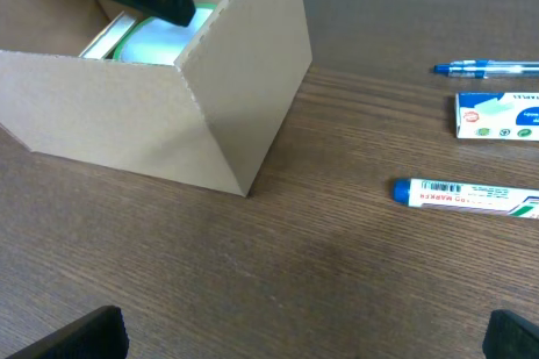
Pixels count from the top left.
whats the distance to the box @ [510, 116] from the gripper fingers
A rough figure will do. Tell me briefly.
The gap from the gripper tips to the box @ [510, 116] is around 19 cm.
